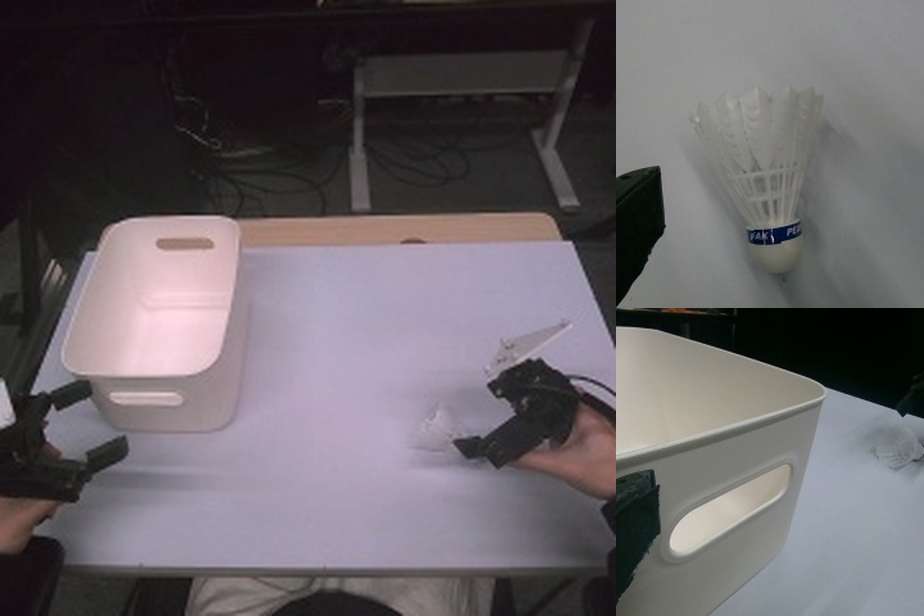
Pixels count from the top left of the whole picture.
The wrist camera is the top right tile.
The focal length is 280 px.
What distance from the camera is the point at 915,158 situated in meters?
0.148

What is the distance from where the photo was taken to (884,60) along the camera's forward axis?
17.0cm

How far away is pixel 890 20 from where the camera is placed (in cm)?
18.0

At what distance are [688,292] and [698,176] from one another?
59 millimetres

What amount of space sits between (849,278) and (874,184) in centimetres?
4.9

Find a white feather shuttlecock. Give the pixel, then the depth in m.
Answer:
[771,173], 0.117 m

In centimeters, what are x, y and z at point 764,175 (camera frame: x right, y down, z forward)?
(-0.2, 0.9, 11.6)

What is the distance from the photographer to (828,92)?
167 mm

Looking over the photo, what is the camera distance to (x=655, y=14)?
0.203 metres

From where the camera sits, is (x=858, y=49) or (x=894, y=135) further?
(x=858, y=49)

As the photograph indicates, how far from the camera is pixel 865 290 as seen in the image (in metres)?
0.130

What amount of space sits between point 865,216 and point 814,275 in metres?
0.039

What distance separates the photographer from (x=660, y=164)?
0.163 m

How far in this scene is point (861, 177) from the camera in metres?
0.148

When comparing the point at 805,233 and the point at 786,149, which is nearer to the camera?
the point at 786,149

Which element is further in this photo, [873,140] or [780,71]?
[780,71]

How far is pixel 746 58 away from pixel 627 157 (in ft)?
0.316

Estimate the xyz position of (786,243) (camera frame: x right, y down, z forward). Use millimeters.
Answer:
(7, 38, 120)
